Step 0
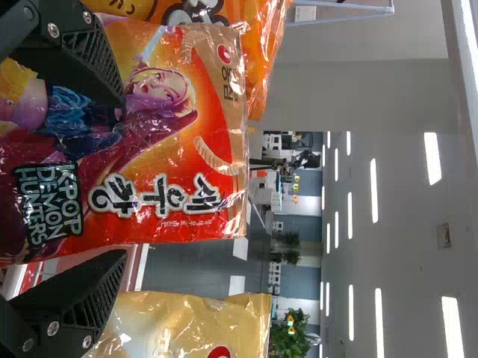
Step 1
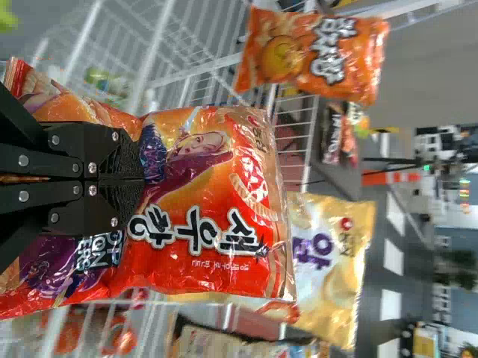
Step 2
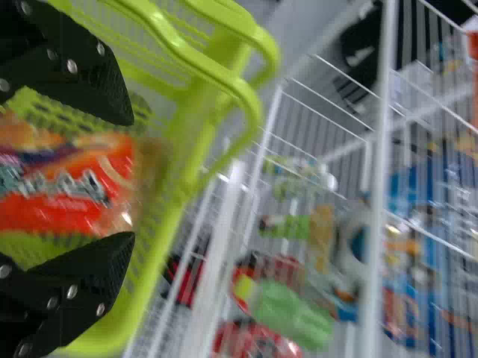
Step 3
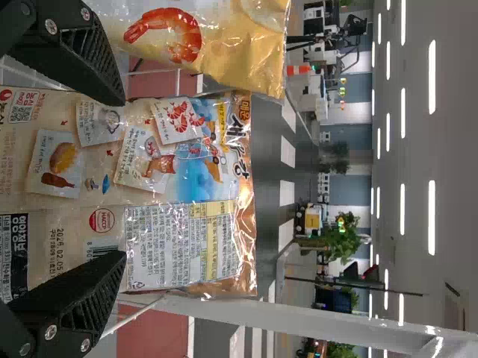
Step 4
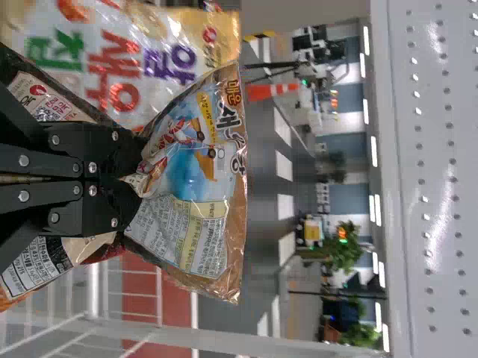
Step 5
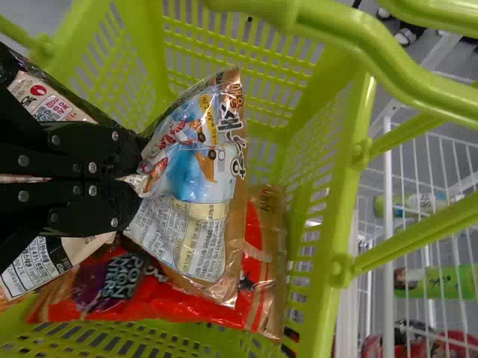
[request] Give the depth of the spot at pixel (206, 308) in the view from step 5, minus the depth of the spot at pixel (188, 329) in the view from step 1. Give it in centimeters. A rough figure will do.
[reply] -14 cm
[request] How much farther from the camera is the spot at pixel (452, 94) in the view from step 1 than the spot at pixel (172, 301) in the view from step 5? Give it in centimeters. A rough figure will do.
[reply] 155 cm
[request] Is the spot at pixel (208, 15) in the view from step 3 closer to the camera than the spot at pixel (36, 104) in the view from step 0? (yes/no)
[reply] no
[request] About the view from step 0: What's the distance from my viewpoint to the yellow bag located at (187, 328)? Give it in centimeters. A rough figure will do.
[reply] about 17 cm
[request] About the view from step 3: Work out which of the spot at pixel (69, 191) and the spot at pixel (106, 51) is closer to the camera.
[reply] the spot at pixel (106, 51)
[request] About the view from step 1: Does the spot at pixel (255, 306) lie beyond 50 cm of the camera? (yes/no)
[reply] no
